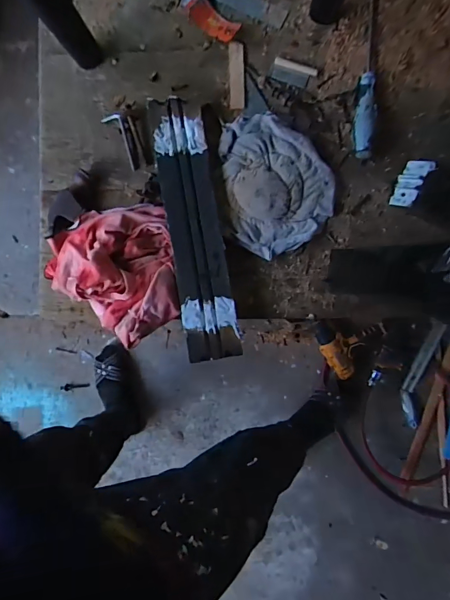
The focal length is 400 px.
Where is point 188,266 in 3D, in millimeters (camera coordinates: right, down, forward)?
(-47, -42, 511)

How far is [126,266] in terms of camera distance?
52.2 cm

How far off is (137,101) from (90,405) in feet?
2.987

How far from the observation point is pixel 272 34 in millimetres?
545

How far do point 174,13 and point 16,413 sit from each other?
1.146 meters

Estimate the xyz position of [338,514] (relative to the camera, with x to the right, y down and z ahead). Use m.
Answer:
(0.310, 0.589, 1.077)

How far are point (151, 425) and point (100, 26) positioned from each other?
3.155 ft

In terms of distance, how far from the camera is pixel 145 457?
45.49 inches

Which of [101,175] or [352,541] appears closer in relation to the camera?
[101,175]

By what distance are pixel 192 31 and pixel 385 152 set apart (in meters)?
0.312

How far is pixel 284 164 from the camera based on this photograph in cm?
52.7

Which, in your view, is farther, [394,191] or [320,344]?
[320,344]

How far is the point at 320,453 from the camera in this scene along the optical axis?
3.524 ft

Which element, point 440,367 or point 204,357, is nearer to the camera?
point 204,357

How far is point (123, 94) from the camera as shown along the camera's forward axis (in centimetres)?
56.5

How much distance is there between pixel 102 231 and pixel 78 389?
82.1cm

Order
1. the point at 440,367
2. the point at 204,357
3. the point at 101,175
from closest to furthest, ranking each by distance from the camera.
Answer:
the point at 204,357
the point at 101,175
the point at 440,367

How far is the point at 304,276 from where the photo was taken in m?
0.537

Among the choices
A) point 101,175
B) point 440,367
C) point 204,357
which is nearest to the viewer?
point 204,357

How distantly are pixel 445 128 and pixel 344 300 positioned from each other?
0.262 m

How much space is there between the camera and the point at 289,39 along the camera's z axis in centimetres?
54.2

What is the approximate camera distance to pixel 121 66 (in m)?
0.557

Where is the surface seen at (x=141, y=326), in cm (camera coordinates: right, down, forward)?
(-10.7, 3.5, 51.4)
